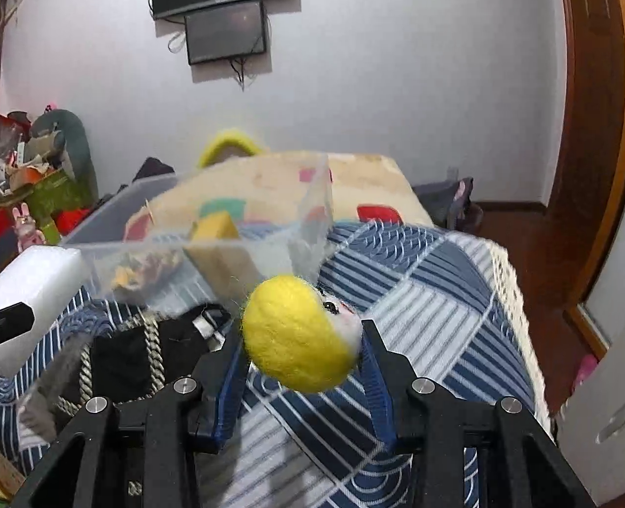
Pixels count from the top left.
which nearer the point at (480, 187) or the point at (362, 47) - the point at (362, 47)
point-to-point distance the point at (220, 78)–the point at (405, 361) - 1623 mm
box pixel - (211, 244)
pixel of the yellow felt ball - (295, 337)
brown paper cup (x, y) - not in the image
